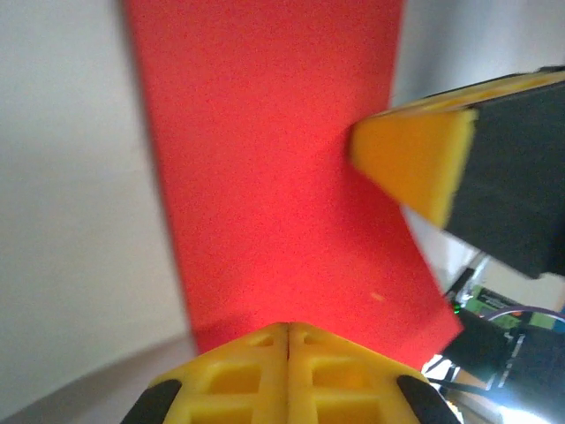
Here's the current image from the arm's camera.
* **3D dist point (500, 248) to point (112, 168):** 0.104 meters
* **point (185, 73) observed depth:** 0.068 meters
* **depth at point (512, 230):** 0.098 meters
* **nearest pick (point (383, 112), point (282, 39)):** point (282, 39)
* **less depth (point (39, 336) vs point (500, 248)):** point (39, 336)
